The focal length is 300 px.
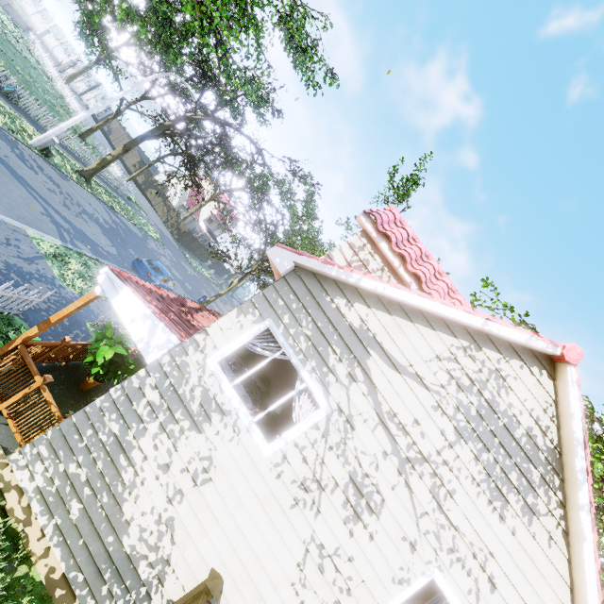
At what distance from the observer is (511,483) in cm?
521

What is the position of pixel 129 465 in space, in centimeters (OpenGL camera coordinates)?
(-298, -283, -522)

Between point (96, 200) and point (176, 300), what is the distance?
17.5 m

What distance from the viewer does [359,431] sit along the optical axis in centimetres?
532

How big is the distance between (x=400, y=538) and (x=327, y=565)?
4.29ft

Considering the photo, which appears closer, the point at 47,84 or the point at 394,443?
the point at 394,443

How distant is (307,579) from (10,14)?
49031 millimetres

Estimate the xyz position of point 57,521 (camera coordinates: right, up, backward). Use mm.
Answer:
(-4118, -3690, -5078)

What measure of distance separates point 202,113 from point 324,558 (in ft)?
81.7

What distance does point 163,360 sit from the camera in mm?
5480

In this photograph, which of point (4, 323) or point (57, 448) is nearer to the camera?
point (57, 448)

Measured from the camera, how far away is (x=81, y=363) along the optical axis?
8352mm

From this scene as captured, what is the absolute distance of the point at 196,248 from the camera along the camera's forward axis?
149 feet

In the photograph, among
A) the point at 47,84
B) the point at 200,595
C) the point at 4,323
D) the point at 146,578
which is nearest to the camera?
the point at 200,595

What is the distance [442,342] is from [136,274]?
1727 centimetres

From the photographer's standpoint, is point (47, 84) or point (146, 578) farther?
point (47, 84)

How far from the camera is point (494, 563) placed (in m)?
5.04

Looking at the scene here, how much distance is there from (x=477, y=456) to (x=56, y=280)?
1319cm

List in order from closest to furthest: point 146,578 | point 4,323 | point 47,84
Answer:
point 146,578 → point 4,323 → point 47,84

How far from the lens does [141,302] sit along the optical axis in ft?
18.5

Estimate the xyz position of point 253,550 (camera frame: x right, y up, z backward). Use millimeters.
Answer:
(-812, -4156, -5047)

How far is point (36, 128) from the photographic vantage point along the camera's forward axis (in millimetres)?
17719

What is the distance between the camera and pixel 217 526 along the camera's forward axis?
5.09 m
